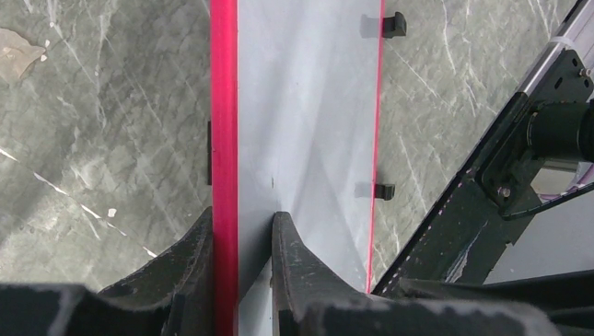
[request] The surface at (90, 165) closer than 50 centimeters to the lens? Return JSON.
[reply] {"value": true}
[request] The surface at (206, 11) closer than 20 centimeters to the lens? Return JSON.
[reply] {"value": false}
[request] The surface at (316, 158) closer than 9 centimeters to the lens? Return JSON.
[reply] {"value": false}
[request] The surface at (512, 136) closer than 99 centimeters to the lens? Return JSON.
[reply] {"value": true}
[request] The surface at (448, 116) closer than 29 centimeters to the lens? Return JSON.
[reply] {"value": false}
